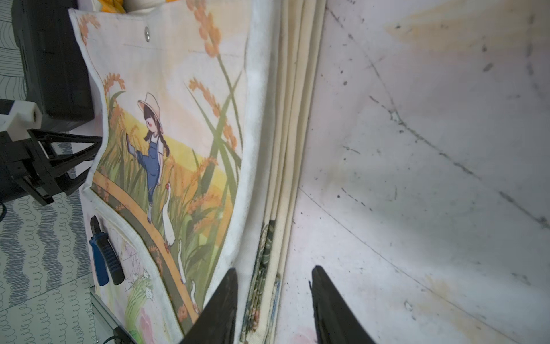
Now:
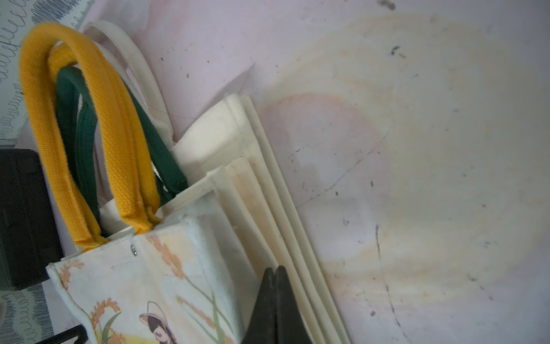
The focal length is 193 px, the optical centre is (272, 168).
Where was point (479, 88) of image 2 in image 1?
out of view
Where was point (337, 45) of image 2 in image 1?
out of view
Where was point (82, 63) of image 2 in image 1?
out of view
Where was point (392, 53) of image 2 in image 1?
out of view
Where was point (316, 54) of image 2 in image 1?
out of view
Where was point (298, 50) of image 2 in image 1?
out of view
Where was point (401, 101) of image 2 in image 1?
out of view
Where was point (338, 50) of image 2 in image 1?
out of view
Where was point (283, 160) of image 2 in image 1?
out of view
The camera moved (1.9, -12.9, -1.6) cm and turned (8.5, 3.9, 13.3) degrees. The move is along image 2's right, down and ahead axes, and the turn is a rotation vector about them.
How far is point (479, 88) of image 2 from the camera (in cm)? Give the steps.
In image 1: out of view, so can't triangulate
Depth ~ 8.4 cm
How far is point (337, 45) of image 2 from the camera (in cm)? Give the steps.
In image 1: out of view, so can't triangulate
Depth ~ 10.8 cm
